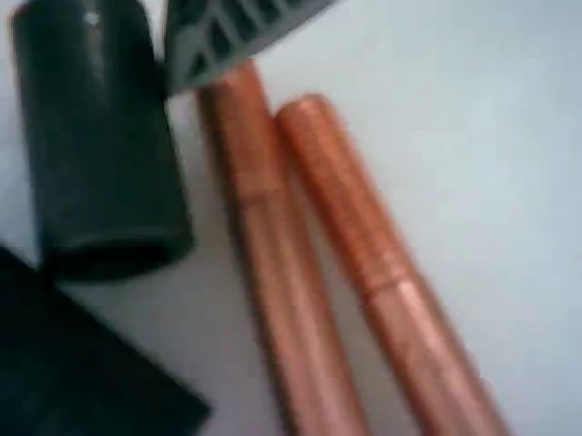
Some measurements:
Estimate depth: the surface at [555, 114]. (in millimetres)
That's 148 millimetres.
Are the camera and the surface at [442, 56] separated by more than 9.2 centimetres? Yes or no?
Yes
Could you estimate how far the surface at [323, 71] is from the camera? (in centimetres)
It's 14.0 centimetres away.
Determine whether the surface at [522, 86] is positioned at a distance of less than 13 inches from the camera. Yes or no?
Yes
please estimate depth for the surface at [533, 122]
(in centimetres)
14.8 centimetres, roughly.
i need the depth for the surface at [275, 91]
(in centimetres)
Looks like 14.0 centimetres.
